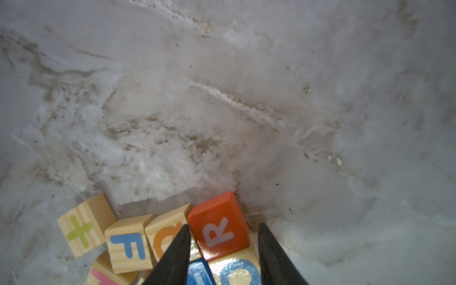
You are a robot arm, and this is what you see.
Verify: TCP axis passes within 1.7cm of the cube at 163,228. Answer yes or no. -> no
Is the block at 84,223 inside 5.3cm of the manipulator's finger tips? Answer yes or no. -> no
